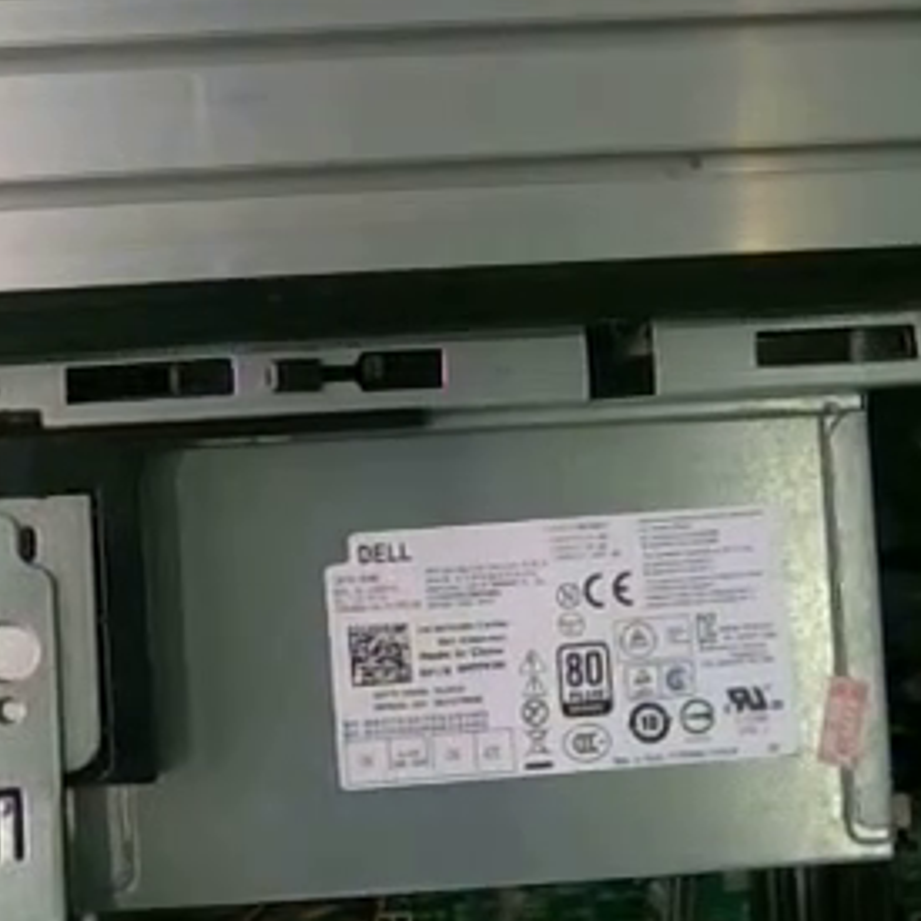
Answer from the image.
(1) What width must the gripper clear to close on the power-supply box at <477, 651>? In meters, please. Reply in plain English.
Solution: Edge to edge, the power-supply box at <477, 651> spans 0.077m.
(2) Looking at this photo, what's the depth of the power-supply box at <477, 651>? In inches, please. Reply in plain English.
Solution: The camera is separated from the power-supply box at <477, 651> by 8.7in.
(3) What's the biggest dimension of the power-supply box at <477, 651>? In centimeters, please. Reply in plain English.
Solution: The actual length of the power-supply box at <477, 651> is close to 12.1cm.
